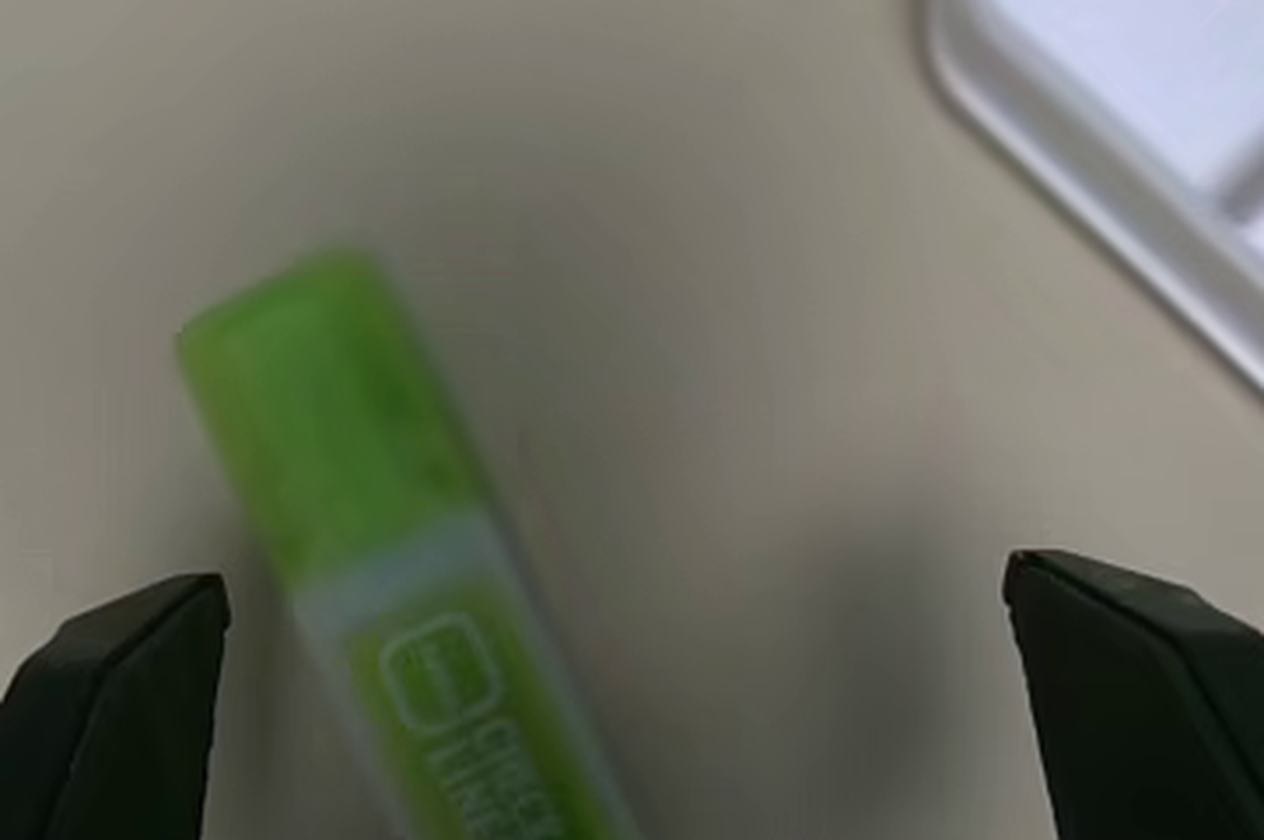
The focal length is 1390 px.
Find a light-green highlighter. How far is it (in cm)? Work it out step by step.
Location: (446, 820)
Edge pixels: (373, 760), (564, 673)
Apparent size = √((564 - 373)² + (760 - 673)²) = 210 px
Actual size ≈ 2.4 cm
Distance = focal length × actual size / apparent size = 1390 × 2.4 / 210 = 15.9 cm
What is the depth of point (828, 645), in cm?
16.2
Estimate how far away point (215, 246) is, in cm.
17.1
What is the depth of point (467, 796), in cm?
15.5
